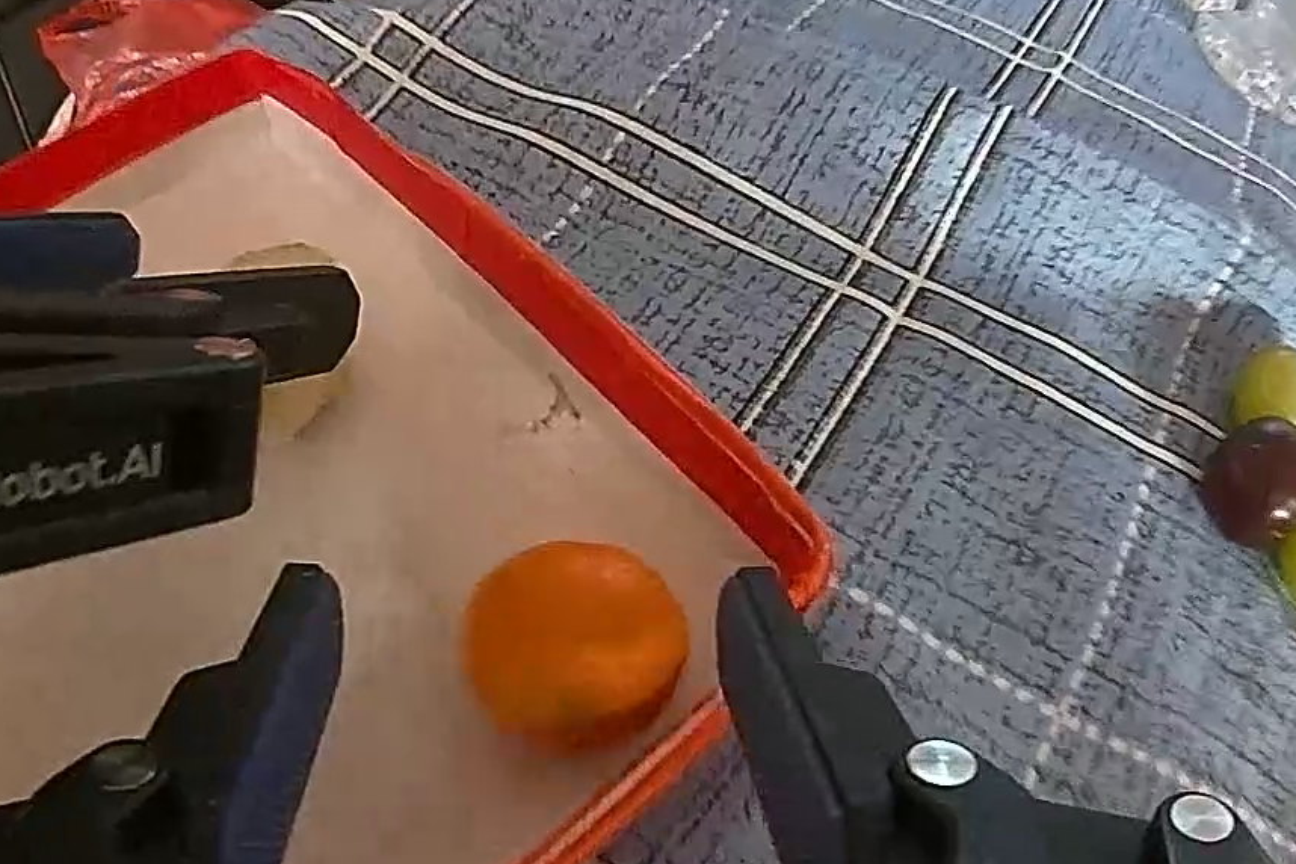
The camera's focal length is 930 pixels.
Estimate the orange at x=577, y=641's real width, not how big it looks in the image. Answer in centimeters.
~3.5 centimeters
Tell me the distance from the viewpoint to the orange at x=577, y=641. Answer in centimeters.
~13.4 centimeters
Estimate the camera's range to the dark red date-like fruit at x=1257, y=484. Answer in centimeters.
~15.0 centimeters
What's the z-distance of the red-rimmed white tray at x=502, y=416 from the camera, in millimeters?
~193 millimeters
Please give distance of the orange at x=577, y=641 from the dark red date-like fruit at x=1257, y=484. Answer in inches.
~5.9 inches
